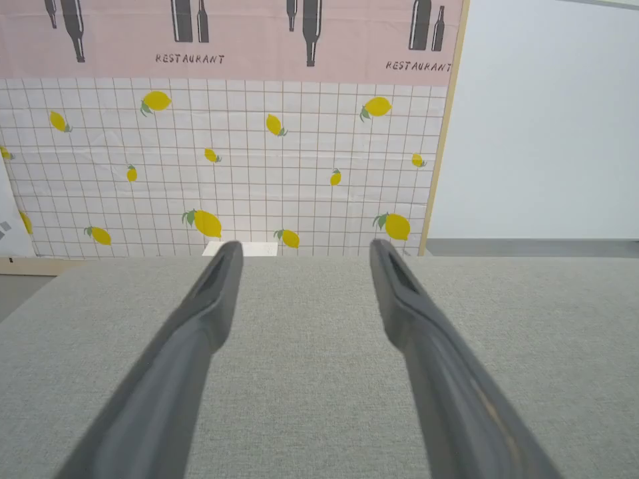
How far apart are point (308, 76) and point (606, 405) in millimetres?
831

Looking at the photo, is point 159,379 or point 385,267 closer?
point 159,379

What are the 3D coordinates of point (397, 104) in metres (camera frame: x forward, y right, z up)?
(0.882, 0.212, 0.369)

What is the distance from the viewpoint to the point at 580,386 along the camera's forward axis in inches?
11.68

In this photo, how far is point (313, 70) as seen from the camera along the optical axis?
0.823 m

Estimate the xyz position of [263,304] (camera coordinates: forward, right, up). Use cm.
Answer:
(37.6, -6.5, -7.5)

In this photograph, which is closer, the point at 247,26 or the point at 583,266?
the point at 583,266

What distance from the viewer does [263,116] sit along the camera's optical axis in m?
0.858

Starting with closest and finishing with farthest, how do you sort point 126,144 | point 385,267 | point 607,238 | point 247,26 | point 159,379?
1. point 159,379
2. point 385,267
3. point 247,26
4. point 126,144
5. point 607,238

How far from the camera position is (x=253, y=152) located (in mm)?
899

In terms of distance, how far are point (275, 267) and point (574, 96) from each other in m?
1.204

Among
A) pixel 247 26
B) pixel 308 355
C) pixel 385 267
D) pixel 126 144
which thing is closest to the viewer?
pixel 385 267

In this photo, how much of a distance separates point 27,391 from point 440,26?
40.82 inches

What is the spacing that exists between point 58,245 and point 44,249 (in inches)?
2.21

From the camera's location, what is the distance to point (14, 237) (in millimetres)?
943

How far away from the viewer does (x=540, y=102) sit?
1.076 meters

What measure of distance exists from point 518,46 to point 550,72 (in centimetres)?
14.5

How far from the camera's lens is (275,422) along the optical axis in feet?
0.818

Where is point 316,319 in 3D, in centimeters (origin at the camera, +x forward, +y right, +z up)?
(35.5, -0.3, -8.7)

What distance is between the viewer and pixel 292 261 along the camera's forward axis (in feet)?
1.611

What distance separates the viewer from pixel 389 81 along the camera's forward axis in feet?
2.808

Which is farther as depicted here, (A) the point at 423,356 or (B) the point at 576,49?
(B) the point at 576,49

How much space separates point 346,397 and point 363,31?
0.844 meters
